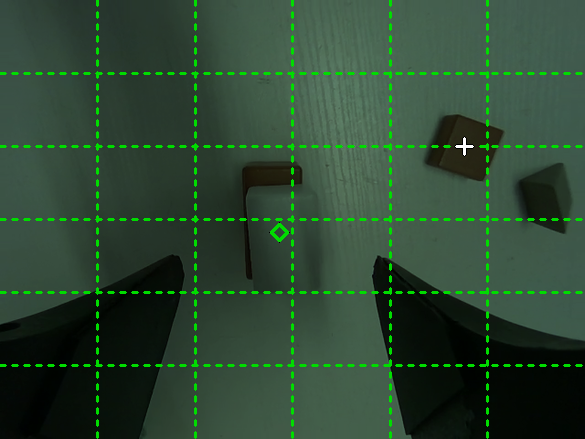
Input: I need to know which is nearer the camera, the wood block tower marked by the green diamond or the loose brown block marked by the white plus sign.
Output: The wood block tower
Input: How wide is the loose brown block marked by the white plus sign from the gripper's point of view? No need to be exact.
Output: 0.03 m
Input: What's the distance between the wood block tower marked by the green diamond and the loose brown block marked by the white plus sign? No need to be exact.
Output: 0.12 m
